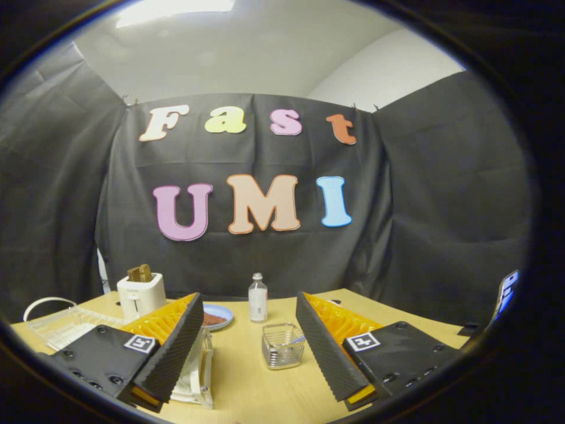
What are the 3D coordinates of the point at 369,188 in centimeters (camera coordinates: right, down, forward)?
(55.1, -17.3, 111.3)

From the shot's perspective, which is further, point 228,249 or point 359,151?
point 359,151

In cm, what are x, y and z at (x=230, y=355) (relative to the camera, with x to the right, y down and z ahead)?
(-10.9, 40.0, 32.9)

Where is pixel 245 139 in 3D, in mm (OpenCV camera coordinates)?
(-194, -460, 984)

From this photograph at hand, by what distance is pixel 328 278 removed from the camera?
0.980 meters

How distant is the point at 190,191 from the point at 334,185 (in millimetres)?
790

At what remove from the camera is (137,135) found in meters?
0.789

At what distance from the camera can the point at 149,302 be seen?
0.387 metres

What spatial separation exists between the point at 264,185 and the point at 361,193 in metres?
0.599

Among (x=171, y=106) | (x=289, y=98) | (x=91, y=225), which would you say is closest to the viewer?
(x=91, y=225)

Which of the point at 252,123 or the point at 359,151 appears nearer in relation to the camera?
the point at 252,123

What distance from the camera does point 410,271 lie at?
0.912m

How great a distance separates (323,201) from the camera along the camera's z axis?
106.2cm

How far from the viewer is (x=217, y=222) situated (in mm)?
892

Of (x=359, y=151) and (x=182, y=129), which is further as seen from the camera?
(x=359, y=151)

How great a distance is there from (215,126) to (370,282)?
4.581ft

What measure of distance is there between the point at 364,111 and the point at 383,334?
67.69 inches

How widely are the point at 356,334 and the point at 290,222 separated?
3.045ft

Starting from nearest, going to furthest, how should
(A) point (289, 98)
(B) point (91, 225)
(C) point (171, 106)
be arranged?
(B) point (91, 225), (C) point (171, 106), (A) point (289, 98)

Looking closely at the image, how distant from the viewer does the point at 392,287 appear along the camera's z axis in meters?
1.010

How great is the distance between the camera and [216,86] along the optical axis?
1403 mm

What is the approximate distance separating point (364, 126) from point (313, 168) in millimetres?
664

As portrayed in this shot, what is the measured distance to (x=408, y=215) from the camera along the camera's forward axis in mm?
1019
